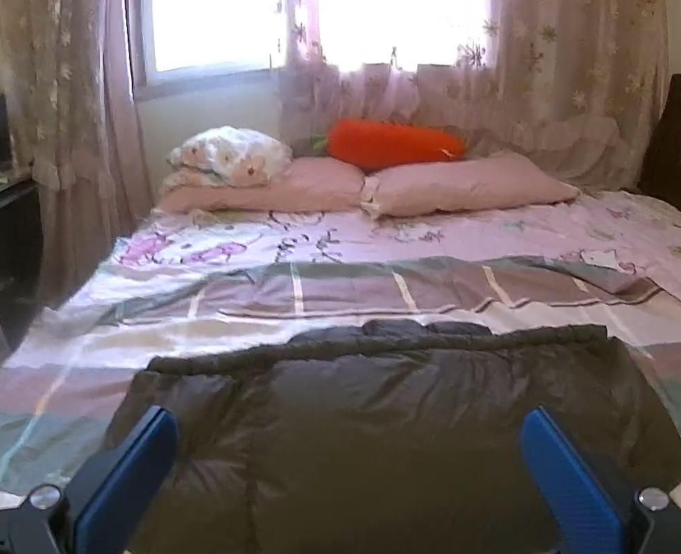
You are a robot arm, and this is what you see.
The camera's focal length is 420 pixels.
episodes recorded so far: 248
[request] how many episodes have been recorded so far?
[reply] 248 episodes have been recorded so far.
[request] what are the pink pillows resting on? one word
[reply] Bed
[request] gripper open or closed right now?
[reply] Open, jaws wide apart
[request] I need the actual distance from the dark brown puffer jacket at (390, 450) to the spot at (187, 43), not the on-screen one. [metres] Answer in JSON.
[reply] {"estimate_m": 1.533}
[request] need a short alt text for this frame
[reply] A robot gripper facing a bed with pink pillows below a bright curtained window.
